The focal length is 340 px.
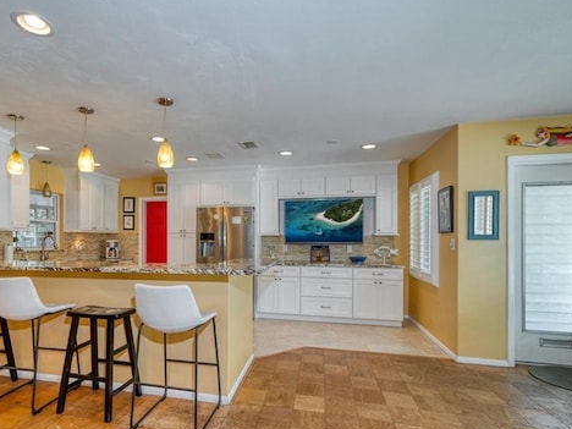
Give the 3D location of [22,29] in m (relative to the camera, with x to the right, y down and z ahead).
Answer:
(-1.41, -0.98, 1.68)

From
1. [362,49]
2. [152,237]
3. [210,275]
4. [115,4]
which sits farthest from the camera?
[152,237]

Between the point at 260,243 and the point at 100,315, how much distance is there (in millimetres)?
3573

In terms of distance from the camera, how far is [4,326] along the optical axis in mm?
2526

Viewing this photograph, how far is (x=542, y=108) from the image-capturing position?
3.27 metres

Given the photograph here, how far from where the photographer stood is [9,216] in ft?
10.9

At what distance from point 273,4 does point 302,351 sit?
3.29m

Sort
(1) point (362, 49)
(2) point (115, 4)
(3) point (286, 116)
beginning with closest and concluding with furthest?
1. (2) point (115, 4)
2. (1) point (362, 49)
3. (3) point (286, 116)

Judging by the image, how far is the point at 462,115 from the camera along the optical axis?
3.37 m

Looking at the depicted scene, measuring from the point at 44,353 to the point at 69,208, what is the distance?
3.27 metres

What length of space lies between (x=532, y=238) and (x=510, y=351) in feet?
3.62

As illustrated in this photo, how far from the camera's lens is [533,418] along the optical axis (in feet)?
8.36

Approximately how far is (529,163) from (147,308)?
12.0 ft

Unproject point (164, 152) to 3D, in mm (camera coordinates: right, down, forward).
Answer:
(-934, -473, 2505)

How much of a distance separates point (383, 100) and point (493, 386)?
2.56 m

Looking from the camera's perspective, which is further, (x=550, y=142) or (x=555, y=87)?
(x=550, y=142)

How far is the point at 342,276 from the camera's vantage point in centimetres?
502

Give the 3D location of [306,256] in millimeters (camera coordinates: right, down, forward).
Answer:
(298, 691, 5677)

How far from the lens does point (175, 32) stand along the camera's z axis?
1.81 meters

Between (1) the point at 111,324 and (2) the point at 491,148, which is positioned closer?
(1) the point at 111,324

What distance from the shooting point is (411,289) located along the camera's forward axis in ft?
17.6

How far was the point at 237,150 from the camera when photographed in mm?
4362

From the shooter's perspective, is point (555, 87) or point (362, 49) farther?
point (555, 87)
